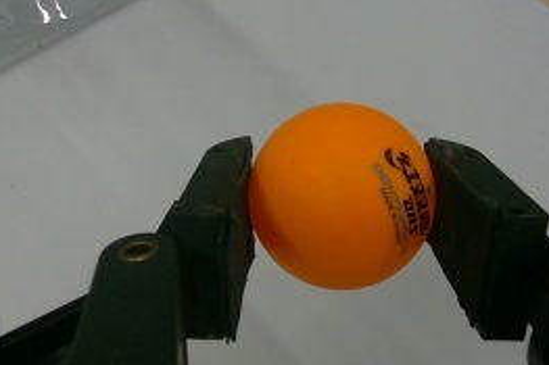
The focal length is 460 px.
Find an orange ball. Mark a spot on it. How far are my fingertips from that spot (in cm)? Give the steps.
Where the fingertips would meet: at (337, 173), depth ≈ 11.2 cm
Orange ball: at (341, 192), depth ≈ 7.8 cm
Ahead = object depth − fingertip depth = 7.8 − 11.2 = -3.4 cm
Right of the fingertips ≈ -0.2 cm
Down from the fingertips ≈ 0.1 cm
Straight-line distance = √(ahead² + right² + down²) = √((-3.4)² + (-0.2)² + 0.1²) = 3.4 cm
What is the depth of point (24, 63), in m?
0.236
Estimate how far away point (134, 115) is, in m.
0.223
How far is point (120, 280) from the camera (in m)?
0.061
